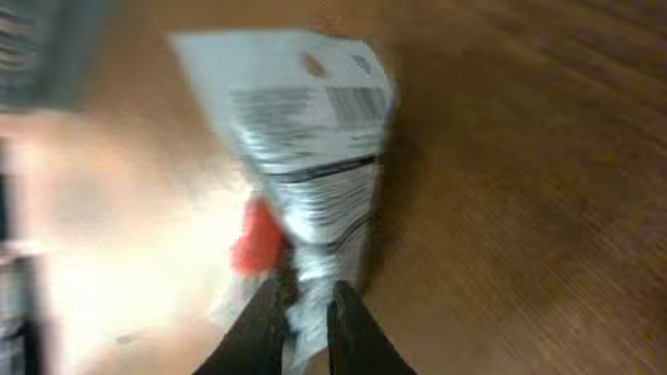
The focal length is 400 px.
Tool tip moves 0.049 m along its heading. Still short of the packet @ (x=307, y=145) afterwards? Nope
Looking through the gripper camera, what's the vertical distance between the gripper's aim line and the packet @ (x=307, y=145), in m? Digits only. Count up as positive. 0.026
